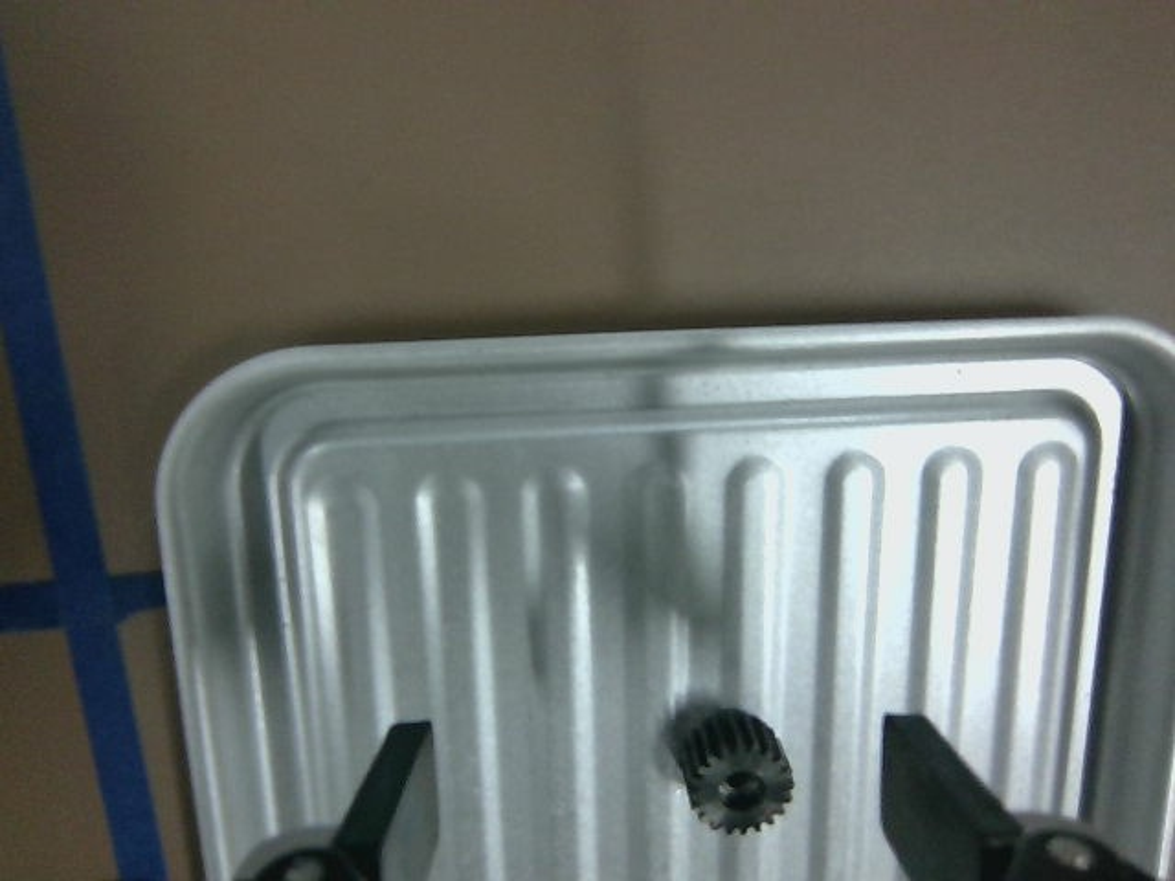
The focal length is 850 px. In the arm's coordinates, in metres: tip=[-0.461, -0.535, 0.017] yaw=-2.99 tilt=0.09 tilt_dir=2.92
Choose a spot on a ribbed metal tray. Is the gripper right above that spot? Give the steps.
Ribbed metal tray: at (533, 546)
Going straight down, the gripper lands at: (640, 703)
Error right in the image ≈ -0.021 m
Error up in the image ≈ 0.035 m
Image right, in the arm's axes = (cos(yaw), sin(yaw)) = (cos(-2.99), sin(-2.99)) = (-0.989, -0.151)
Image up, in the arm's axes = (-sin(yaw), cos(yaw)) = (0.151, -0.989)
Move = error right × image right + error up × image up = -0.021 × (-0.989, -0.151) + 0.035 × (0.151, -0.989) = (0.026, -0.031) m
Goal = tip + move = (-0.461, -0.535) + (0.026, -0.031) = (-0.435, -0.566) m
Distance to move = √(0.026² + (-0.031)²) = 0.040 m
Lined up (within 0.02 m)? 0.040 ≥ 0.02, so no
